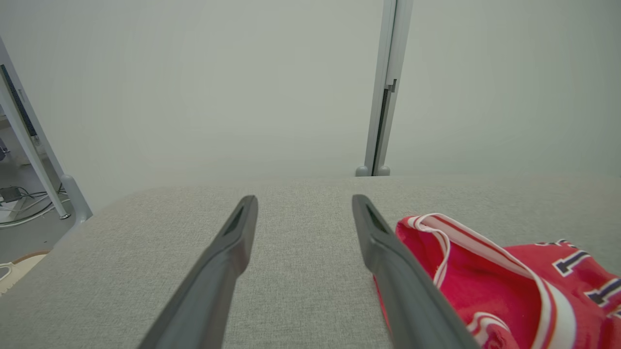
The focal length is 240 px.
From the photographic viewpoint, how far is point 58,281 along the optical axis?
245mm

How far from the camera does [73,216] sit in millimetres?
942

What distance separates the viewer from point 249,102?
26.40 inches

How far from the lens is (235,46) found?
1.974 ft

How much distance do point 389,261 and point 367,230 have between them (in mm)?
14

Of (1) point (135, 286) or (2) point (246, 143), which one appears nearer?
(1) point (135, 286)

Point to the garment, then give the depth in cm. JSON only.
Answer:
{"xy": [509, 281], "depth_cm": 18.5}

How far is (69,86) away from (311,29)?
672 mm

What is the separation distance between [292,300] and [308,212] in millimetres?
139

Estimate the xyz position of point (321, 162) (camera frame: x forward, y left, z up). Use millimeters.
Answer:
(775, -38, 71)

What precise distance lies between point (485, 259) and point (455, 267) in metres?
0.02

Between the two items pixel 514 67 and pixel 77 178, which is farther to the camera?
pixel 77 178

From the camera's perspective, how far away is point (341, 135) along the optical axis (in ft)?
2.41

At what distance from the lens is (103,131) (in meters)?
0.69

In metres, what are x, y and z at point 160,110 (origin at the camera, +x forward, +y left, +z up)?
(0.667, 0.425, 0.210)

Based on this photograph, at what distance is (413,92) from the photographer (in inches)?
26.58

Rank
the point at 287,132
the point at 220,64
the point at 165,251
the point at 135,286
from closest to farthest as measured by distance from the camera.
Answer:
the point at 135,286 → the point at 165,251 → the point at 220,64 → the point at 287,132

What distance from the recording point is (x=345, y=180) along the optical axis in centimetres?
43.6
